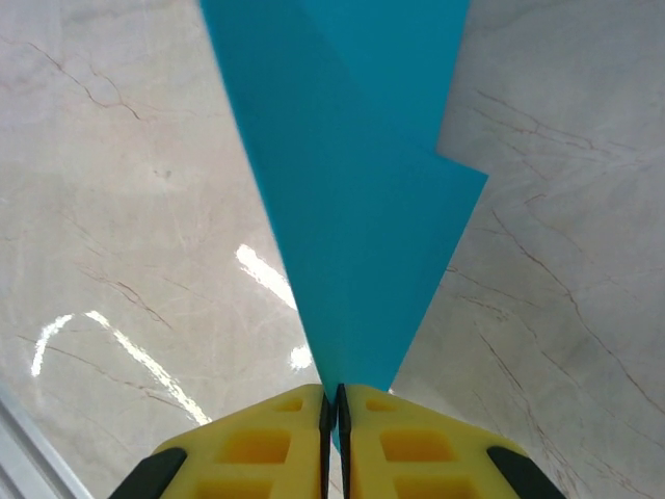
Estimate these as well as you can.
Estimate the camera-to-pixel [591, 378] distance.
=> 0.101 metres
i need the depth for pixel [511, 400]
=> 0.109 metres
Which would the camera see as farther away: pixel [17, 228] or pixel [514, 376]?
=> Pixel [17, 228]
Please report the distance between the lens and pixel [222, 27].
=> 0.125 metres
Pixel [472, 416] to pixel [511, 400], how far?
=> 0.012 metres
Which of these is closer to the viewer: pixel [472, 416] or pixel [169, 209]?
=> Pixel [472, 416]
